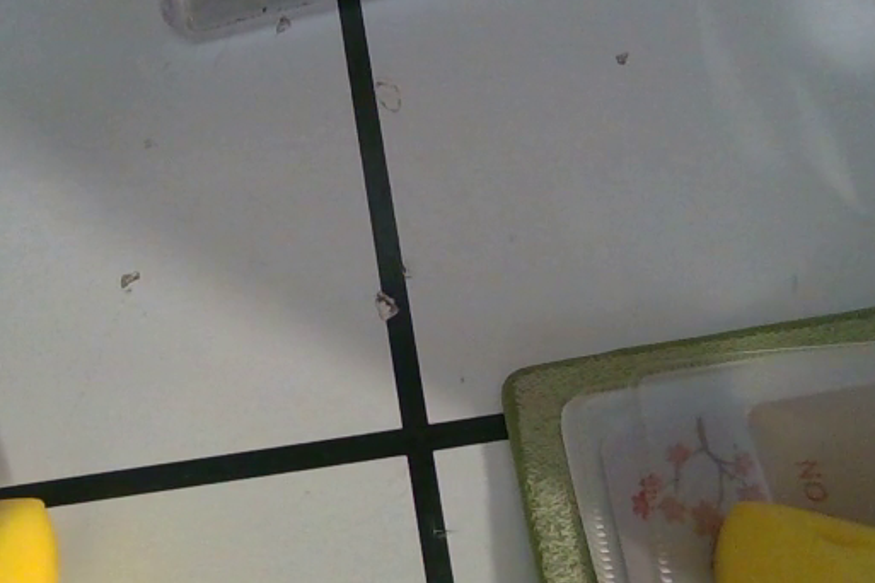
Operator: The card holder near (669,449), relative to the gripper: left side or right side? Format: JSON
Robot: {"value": "right"}
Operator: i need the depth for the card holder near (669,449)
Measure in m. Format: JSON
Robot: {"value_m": 0.100}
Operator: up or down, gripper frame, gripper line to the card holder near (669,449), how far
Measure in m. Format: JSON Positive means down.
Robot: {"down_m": -0.007}
